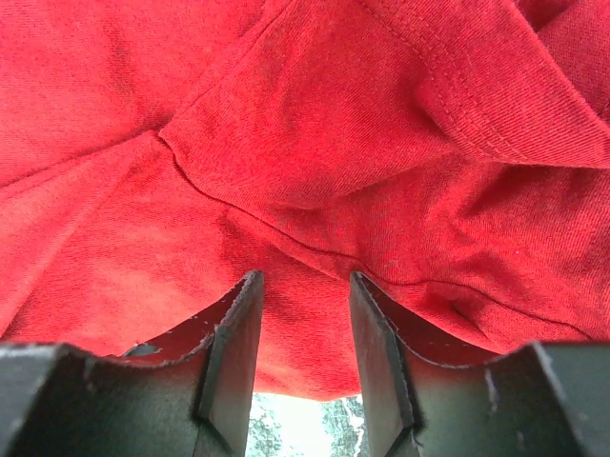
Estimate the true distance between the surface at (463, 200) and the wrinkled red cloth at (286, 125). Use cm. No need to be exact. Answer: 7 centimeters.
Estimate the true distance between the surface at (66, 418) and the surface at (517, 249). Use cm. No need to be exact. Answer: 14 centimeters.
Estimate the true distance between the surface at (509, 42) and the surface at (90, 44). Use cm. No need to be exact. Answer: 13 centimeters.
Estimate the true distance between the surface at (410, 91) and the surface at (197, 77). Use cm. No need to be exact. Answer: 7 centimeters.
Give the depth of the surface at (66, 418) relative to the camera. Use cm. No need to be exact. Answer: 4 centimeters.
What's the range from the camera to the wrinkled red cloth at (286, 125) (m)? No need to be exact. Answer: 0.12 meters.
